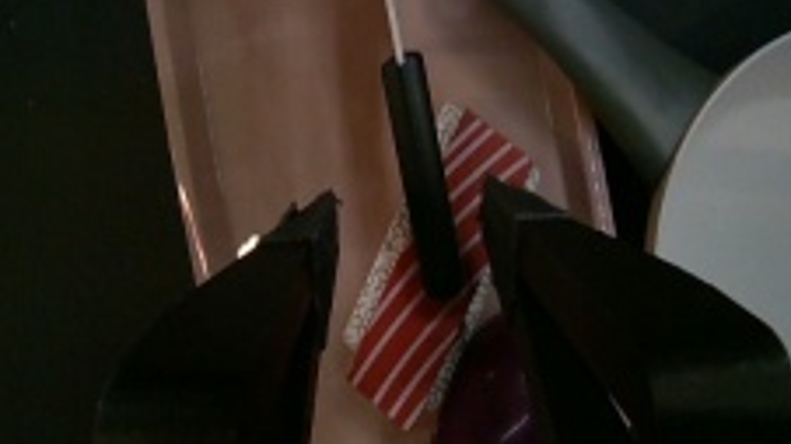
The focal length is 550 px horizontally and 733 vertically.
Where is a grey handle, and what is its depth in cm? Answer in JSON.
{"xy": [582, 33], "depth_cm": 16.8}
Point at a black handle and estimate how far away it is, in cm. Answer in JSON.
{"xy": [421, 138], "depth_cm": 15.1}
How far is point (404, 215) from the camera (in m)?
0.177
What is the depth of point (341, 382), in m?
0.201
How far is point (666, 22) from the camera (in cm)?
18.7
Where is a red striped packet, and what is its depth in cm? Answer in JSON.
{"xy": [383, 358], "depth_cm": 17.1}
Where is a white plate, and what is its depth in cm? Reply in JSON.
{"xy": [757, 138], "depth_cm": 17.5}
